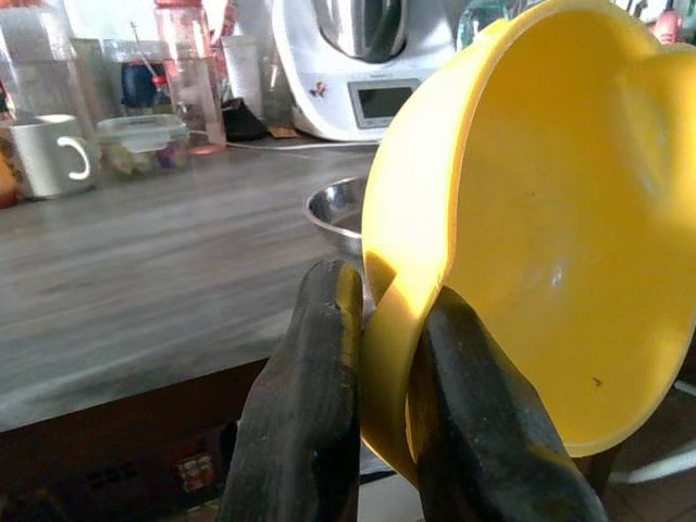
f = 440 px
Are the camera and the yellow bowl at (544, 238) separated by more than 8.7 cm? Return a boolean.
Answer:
True
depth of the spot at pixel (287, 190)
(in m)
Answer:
Around 0.516 m.
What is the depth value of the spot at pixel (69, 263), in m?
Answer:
Approximately 0.361 m.
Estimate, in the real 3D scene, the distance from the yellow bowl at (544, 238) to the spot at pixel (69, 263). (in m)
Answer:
It's about 0.360 m.
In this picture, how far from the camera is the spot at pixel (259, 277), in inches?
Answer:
I'd say 12.9 in.
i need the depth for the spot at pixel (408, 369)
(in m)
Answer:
The depth is 0.073 m.
